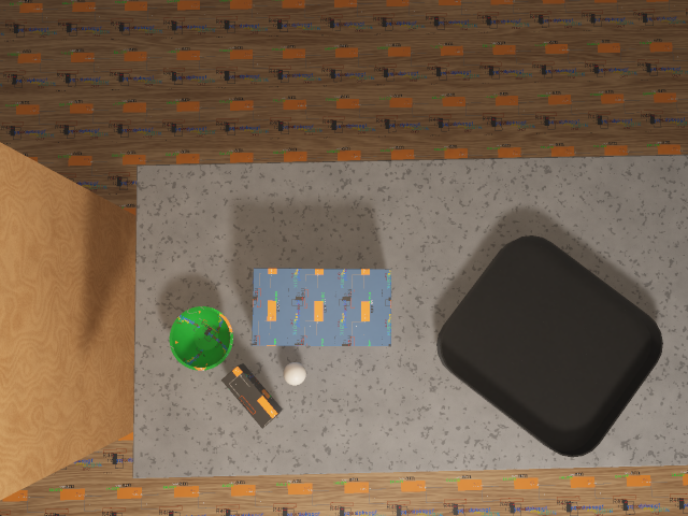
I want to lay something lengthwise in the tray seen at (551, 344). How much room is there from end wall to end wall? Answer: 31.2cm
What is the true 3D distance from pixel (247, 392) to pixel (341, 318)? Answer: 19.5cm
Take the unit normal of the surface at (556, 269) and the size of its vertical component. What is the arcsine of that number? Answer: 90 deg
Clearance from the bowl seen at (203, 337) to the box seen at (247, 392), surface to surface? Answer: 2.2cm
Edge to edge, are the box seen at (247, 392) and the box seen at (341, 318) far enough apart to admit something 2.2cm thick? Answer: yes
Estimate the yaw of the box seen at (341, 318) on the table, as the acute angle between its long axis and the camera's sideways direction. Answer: 0 deg
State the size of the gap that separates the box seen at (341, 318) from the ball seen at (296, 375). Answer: 3.0cm
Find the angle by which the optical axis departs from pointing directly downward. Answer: 6 deg
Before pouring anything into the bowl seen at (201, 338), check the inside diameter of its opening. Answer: 9.7cm
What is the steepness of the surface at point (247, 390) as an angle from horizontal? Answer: 1 deg
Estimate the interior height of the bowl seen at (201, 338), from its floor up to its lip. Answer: 4.0cm
